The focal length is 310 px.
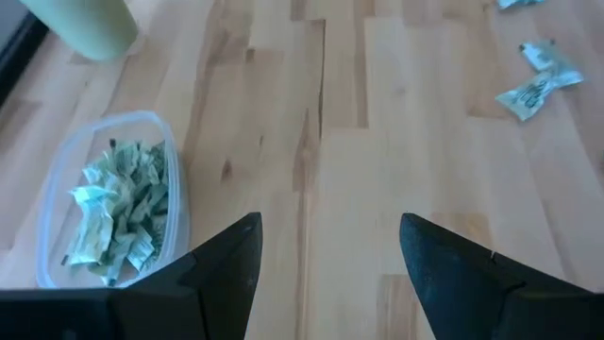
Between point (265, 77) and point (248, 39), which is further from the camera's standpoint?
point (248, 39)

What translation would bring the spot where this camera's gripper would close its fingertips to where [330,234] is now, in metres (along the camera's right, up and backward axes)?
(0.010, -0.029, -0.130)

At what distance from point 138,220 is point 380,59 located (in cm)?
27.0

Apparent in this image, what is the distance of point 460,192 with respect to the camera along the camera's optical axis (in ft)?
0.81

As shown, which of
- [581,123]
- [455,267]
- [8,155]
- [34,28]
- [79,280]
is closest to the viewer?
[455,267]

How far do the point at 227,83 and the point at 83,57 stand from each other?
0.19m

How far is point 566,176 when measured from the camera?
243 millimetres

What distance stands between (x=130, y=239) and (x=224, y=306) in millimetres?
178

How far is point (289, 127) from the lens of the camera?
0.29 metres

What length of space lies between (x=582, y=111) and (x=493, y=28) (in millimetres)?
122

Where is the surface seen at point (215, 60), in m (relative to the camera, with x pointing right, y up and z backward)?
(-0.099, 0.125, -0.339)

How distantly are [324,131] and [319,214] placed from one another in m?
0.08

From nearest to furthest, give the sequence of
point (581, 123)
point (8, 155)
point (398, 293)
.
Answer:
point (398, 293), point (581, 123), point (8, 155)

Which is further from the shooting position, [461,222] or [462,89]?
[462,89]

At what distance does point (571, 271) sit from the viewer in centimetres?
21.2

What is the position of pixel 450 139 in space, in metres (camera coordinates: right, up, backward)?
(0.128, 0.029, -0.267)

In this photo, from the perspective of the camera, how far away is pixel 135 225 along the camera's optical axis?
230 mm

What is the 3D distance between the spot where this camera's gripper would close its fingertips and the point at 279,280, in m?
0.14

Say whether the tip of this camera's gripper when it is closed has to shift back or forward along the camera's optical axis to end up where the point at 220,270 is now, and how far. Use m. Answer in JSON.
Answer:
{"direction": "back", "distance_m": 0.043}

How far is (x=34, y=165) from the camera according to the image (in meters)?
0.30

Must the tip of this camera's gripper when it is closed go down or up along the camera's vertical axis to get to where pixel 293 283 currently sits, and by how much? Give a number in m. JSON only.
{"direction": "down", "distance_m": 0.063}

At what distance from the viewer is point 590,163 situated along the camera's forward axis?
24.5 centimetres

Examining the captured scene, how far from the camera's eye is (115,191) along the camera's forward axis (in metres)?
0.22

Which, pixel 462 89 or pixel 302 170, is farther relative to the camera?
pixel 462 89

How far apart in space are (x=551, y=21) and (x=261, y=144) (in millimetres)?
329

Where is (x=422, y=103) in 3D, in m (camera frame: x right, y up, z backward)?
(0.111, 0.065, -0.288)

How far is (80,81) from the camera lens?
34.4cm
